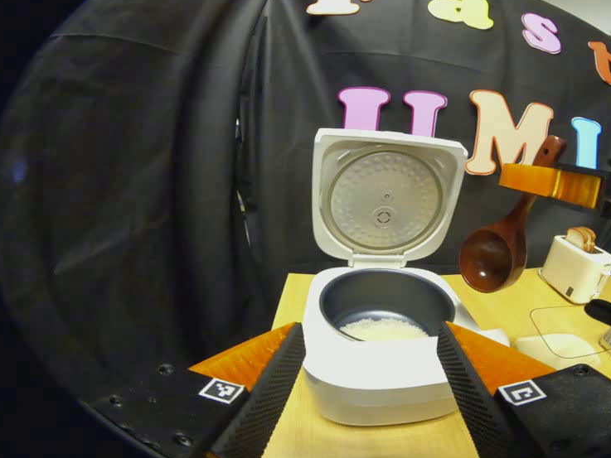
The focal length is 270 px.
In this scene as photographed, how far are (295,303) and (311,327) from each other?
0.269m

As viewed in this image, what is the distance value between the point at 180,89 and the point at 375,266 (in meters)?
0.530

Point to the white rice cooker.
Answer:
[375,374]

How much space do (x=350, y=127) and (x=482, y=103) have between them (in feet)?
1.256

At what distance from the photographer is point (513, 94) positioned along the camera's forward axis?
490 millimetres

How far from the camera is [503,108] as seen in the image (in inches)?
20.16

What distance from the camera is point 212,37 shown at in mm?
427

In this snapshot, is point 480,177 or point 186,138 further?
point 480,177

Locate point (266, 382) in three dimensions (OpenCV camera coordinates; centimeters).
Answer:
(-2.0, 6.8, 8.9)

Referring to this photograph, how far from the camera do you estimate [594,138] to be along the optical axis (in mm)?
428

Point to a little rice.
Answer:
(384, 330)

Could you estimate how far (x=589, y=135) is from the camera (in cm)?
43.4

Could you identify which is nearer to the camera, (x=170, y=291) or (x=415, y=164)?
(x=415, y=164)

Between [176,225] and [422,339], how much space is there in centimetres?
50.0

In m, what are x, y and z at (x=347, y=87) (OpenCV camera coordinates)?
(0.092, -0.433, 0.616)

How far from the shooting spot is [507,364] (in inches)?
2.84

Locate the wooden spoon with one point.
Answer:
[495,259]

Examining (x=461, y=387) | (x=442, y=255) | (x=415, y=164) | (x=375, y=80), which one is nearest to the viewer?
(x=461, y=387)

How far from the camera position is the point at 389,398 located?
0.194 m

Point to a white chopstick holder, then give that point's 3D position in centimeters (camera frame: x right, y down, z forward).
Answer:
[574,267], at (65.8, 13.0, 40.0)

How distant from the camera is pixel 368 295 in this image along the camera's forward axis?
1.382 feet
